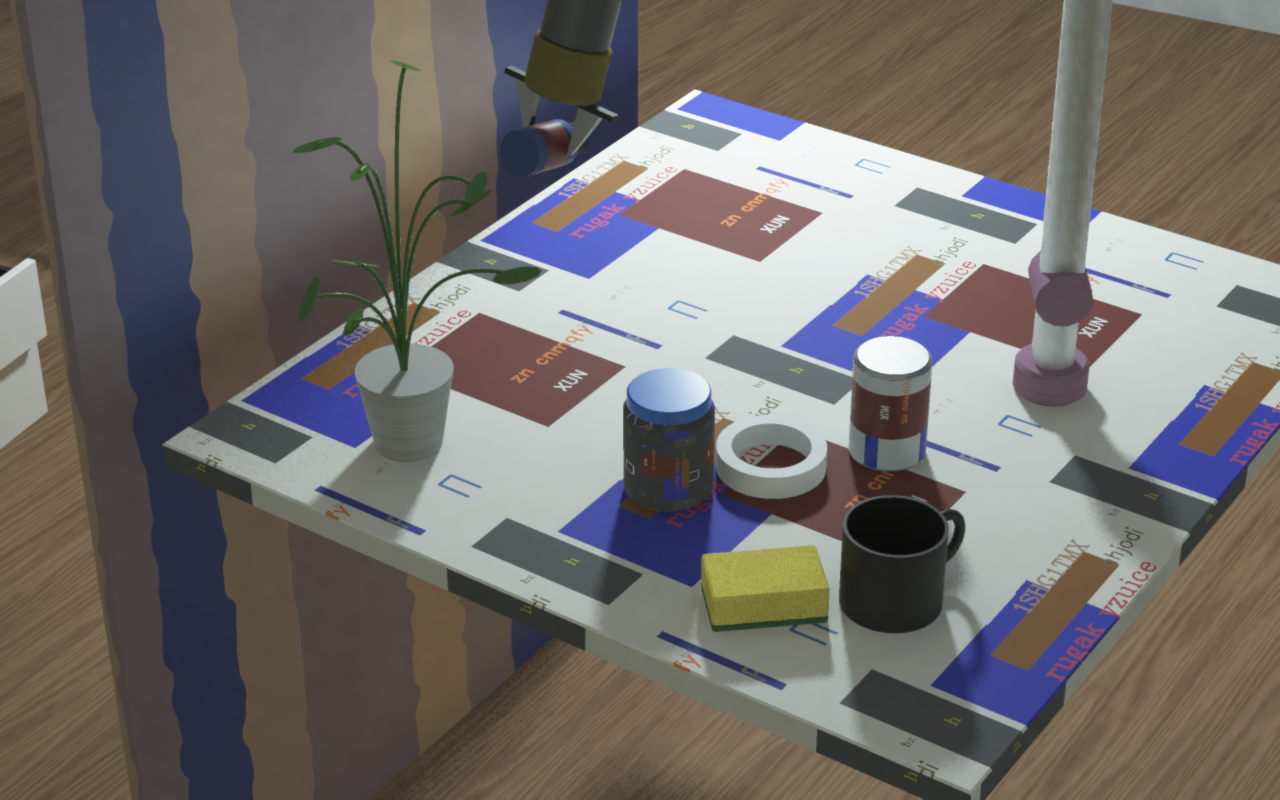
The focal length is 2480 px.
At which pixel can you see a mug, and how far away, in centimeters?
(903, 578), 211.2 centimeters

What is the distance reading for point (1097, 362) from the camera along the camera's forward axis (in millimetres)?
2510

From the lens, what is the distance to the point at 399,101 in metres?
2.237

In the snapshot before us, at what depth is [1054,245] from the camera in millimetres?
2361

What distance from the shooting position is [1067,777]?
3.129 m

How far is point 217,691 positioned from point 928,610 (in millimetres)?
953

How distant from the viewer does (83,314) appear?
2.375m

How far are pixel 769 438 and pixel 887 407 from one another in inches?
5.34

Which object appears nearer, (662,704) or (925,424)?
(925,424)

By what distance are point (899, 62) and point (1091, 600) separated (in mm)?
2816

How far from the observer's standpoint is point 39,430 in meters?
3.788

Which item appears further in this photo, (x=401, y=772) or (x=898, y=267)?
(x=401, y=772)

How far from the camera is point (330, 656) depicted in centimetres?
292.0

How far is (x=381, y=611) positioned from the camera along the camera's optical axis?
117.42 inches

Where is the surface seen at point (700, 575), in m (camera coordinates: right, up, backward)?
(0.054, -0.157, -2.214)

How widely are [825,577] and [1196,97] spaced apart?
283.4 cm

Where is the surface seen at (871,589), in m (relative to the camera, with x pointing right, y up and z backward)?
(0.199, -0.163, -2.125)
